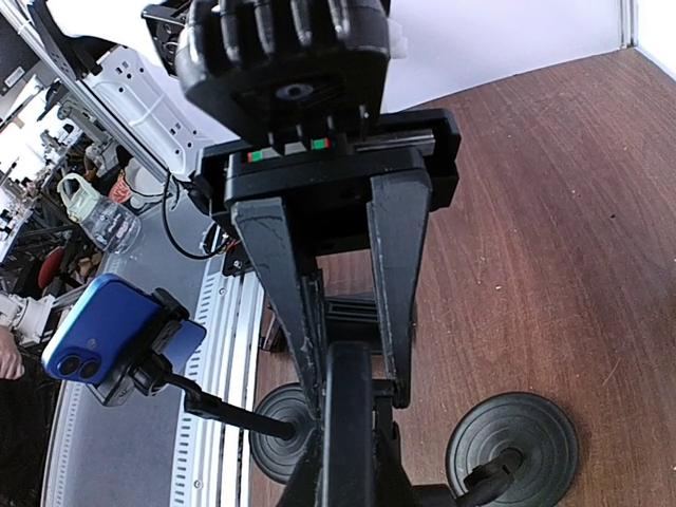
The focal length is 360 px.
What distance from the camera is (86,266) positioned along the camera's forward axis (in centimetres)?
276.0

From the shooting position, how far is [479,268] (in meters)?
0.36

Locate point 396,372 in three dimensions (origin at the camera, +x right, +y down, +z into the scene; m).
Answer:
(0.018, 0.040, 0.113)

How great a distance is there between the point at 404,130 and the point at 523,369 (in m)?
0.26

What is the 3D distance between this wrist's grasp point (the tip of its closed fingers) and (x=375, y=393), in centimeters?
2.3

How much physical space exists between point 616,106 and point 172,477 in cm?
79.1

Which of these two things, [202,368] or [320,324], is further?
[202,368]

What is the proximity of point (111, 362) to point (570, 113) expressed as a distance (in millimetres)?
584

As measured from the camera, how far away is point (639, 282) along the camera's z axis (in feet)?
0.87

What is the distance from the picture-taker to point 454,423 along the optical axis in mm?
284

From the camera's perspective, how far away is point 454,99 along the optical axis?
53.4 centimetres

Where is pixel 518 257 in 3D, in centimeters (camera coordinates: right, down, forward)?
(18.3, 0.7, 34.5)

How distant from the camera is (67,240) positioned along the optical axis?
2.85 meters

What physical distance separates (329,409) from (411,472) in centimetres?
26.9

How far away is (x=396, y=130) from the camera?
124mm

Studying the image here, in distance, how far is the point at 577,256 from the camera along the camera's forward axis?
0.31 meters

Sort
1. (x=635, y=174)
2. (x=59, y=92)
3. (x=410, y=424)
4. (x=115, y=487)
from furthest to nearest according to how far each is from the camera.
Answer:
1. (x=59, y=92)
2. (x=115, y=487)
3. (x=635, y=174)
4. (x=410, y=424)

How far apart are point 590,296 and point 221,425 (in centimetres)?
43.2

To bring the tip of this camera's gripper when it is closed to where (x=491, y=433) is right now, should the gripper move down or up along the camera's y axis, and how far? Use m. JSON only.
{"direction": "down", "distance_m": 0.096}

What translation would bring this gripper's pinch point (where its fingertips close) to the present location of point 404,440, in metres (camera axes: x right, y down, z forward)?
(0.054, 0.120, 0.202)

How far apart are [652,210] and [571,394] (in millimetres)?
225

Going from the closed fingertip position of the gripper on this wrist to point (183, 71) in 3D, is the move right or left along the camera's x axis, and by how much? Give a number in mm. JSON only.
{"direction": "left", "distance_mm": 28}

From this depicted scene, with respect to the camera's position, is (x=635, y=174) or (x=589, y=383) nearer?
(x=589, y=383)

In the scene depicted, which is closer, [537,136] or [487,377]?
[487,377]

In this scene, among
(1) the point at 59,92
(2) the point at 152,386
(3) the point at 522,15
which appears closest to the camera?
(2) the point at 152,386

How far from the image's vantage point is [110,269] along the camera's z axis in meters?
0.74

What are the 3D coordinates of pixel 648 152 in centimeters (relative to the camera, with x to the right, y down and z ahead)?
(38.4, -12.4, 32.6)
